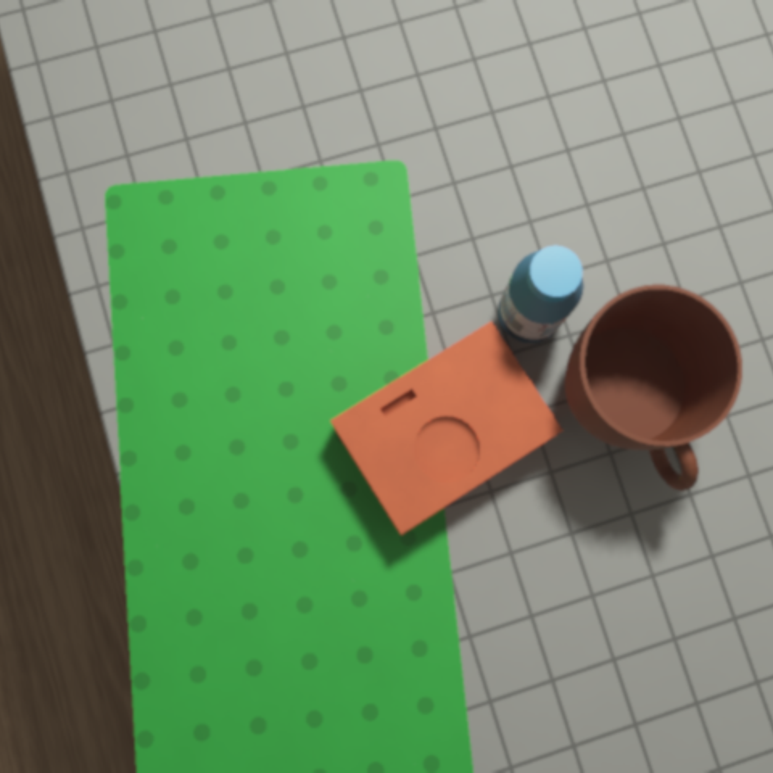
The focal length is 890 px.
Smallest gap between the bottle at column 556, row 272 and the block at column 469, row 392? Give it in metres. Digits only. 0.011
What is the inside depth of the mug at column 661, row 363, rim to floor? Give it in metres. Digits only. 0.079
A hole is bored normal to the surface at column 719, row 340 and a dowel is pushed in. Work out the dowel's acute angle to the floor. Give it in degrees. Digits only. 1
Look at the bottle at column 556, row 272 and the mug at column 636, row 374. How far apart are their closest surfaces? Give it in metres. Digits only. 0.011
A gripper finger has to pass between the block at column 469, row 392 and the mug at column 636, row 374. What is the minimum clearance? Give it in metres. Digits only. 0.013
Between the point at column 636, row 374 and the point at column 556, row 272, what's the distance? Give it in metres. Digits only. 0.123
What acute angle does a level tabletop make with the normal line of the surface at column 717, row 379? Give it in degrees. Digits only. 2
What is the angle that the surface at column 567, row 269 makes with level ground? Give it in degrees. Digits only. 0
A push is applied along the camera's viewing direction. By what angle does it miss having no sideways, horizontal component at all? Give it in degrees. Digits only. 9
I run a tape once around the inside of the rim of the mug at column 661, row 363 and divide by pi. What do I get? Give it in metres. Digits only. 0.090
